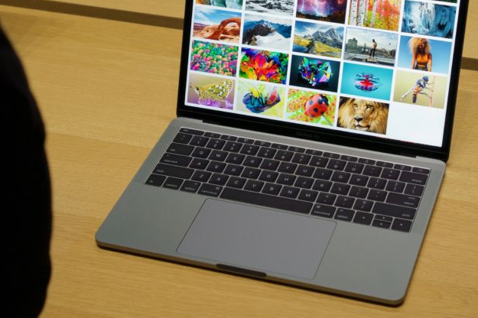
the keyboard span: 0.27 metres.
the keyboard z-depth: 1.25 metres.
